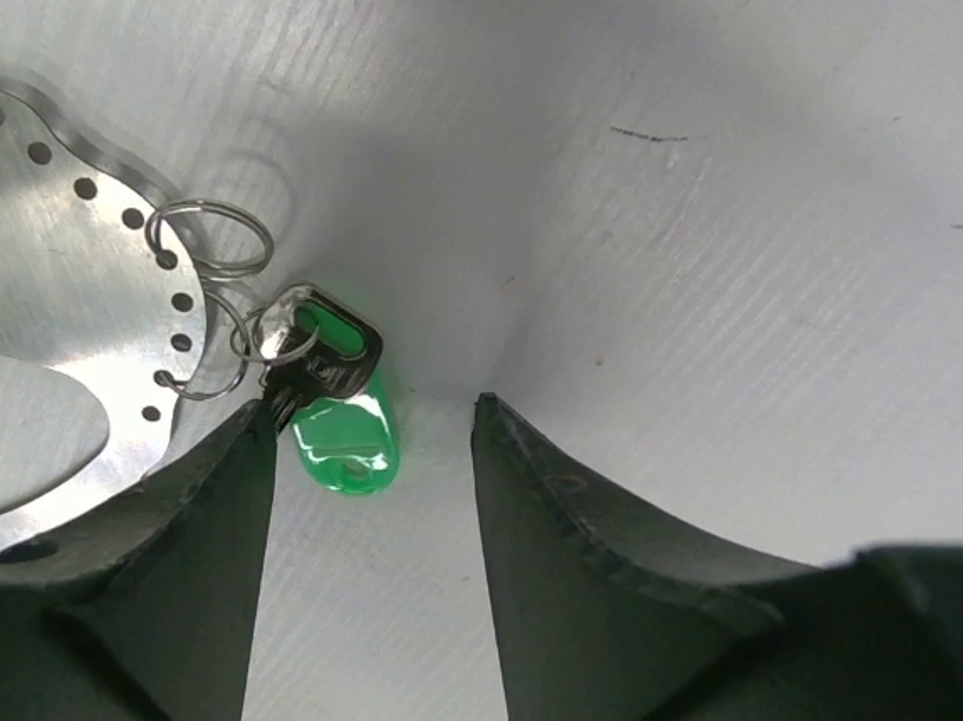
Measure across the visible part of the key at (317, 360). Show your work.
Actual span ≈ 2.4 cm
Endpoints: (283, 292), (336, 399)
Span in pixels = √((336 − 283)² + (399 − 292)²) = 119 px
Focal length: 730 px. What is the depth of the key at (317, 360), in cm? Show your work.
Distance from the camera = focal length × actual span / span in pixels = 730 × 2.4 / 119 = 14.7 cm
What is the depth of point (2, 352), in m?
0.156
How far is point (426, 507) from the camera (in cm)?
16.8
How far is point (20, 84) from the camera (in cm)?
13.2
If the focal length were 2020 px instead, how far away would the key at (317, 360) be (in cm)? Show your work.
Distance from the camera = focal length × actual span / span in pixels = 2020 × 2.4 / 119 = 40.7 cm
